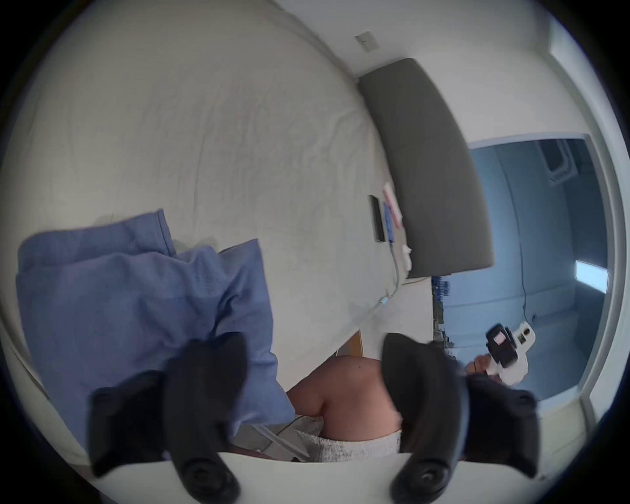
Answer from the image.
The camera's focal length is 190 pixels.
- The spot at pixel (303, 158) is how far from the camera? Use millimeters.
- The camera is 308 mm from the spot at pixel (303, 158).
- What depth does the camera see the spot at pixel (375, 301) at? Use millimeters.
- Roughly 492 mm.
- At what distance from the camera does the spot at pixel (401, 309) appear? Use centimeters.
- About 102.6 cm from the camera.
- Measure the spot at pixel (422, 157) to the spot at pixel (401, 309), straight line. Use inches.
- They're about 35.1 in apart.
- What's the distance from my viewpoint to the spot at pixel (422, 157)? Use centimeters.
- That's 81.8 cm.
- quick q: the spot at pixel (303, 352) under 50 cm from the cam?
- yes
